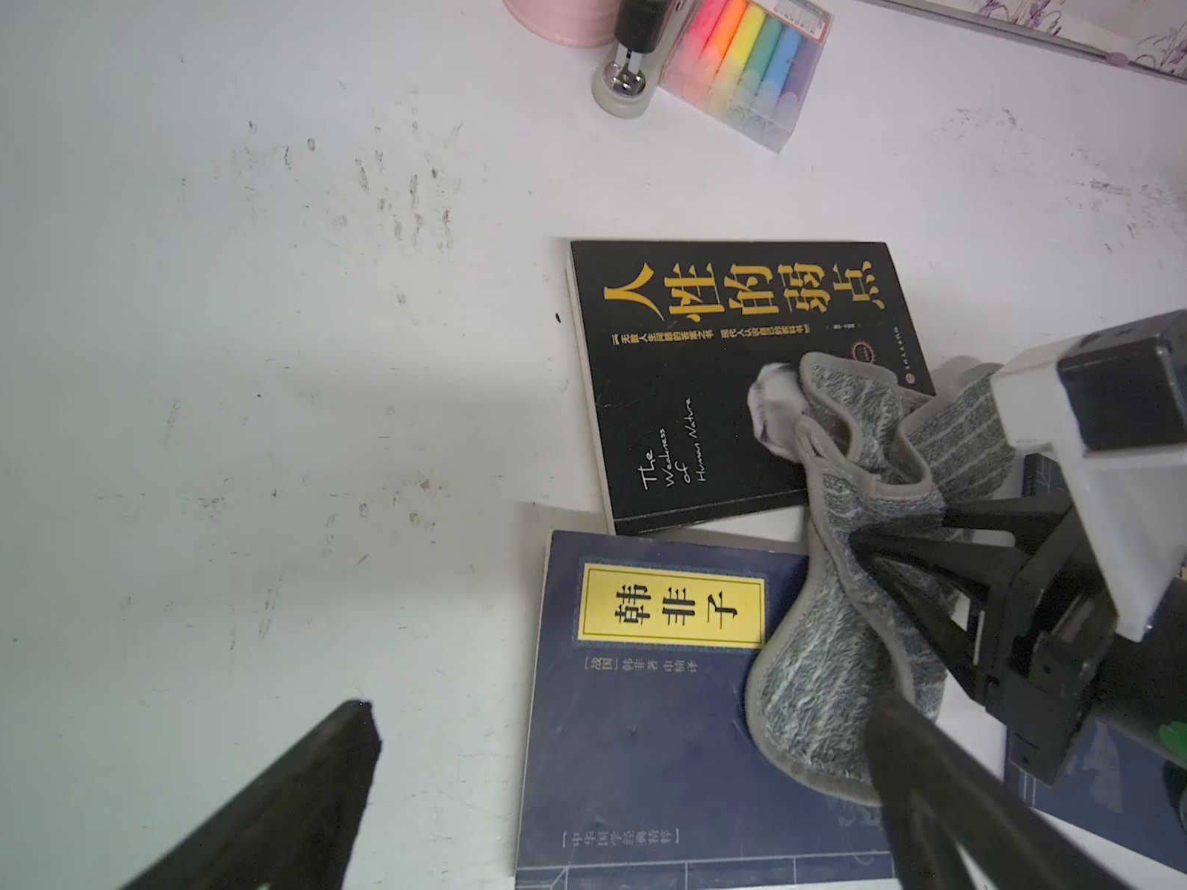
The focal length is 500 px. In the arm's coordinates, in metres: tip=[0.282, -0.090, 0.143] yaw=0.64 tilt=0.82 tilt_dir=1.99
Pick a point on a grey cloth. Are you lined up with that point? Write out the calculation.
Grey cloth: pixel (814, 693)
Where the gripper would land if lowered vertically: (559, 665)
Gap right in the picture ≈ 0.121 m
Gap up in the picture ≈ -0.014 m
Picture right, in the arm's axes = (cos(yaw), sin(yaw)) = (cos(0.64), sin(0.64)) = (0.802, 0.597)
Picture up, in the arm's axes = (-sin(yaw), cos(yaw)) = (-0.597, 0.802)
Move = gap right × picture right + gap up × picture up = 0.121 × (0.802, 0.597) + (-0.014) × (-0.597, 0.802) = (0.105, 0.061) m
New position = tip + move = (0.282, -0.090) + (0.105, 0.061) = (0.387, -0.029) m
Length of the move = √(0.105² + 0.061²) = 0.121 m
Lined up (within 0.02 m)? 0.121 ≥ 0.02, so no
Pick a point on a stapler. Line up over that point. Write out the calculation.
Stapler: pixel (633, 47)
Where the gripper would land if lowered vertically: (559, 665)
Gap right in the picture ≈ 0.030 m
Gap up in the picture ≈ 0.317 m
Picture right, in the arm's axes = (cos(yaw), sin(yaw)) = (cos(0.64), sin(0.64)) = (0.802, 0.597)
Picture up, in the arm's axes = (-sin(yaw), cos(yaw)) = (-0.597, 0.802)
Move = gap right × picture right + gap up × picture up = 0.030 × (0.802, 0.597) + 0.317 × (-0.597, 0.802) = (-0.165, 0.272) m
New position = tip + move = (0.282, -0.090) + (-0.165, 0.272) = (0.117, 0.182) m
Length of the move = √((-0.165)² + 0.272²) = 0.318 m
Lined up before the move (within 0.02 m)? 0.318 ≥ 0.02, so no
